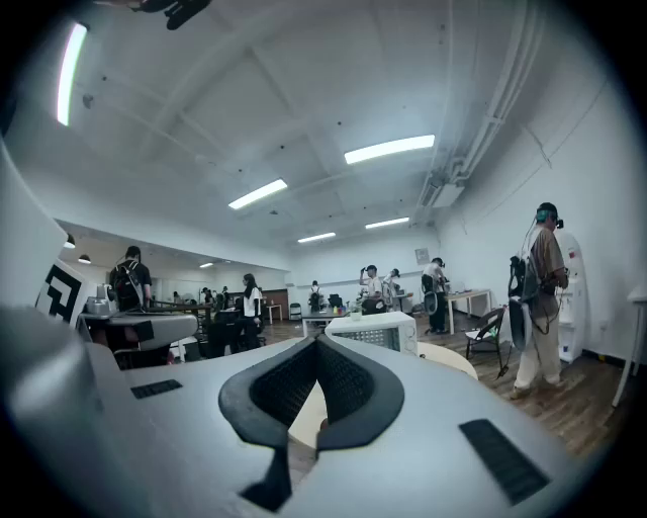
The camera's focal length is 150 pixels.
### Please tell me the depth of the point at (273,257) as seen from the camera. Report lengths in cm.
about 495.3cm

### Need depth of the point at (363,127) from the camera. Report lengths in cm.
about 192.2cm

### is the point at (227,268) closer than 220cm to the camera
no

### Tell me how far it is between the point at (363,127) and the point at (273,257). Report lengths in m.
about 4.256m

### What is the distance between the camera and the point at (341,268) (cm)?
about 523.7cm

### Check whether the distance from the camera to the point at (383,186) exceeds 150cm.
yes

